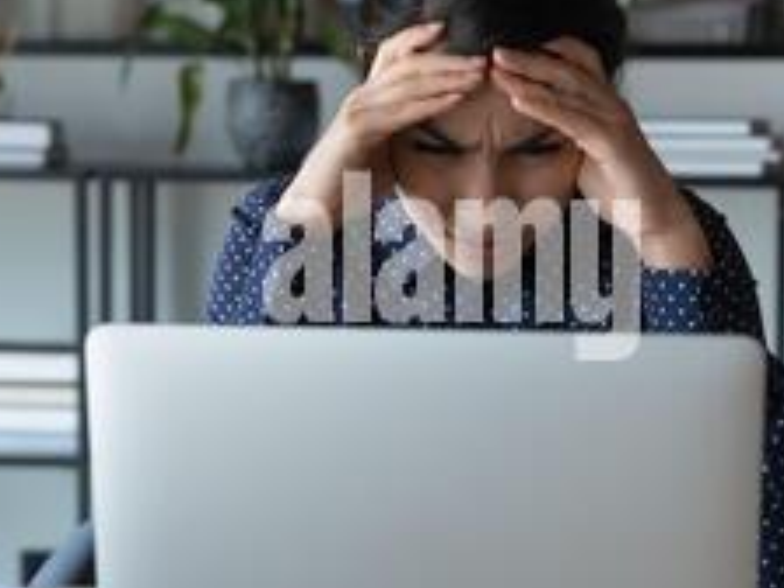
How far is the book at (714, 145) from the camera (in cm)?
315.0
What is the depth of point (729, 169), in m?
3.146
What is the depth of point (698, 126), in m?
3.164
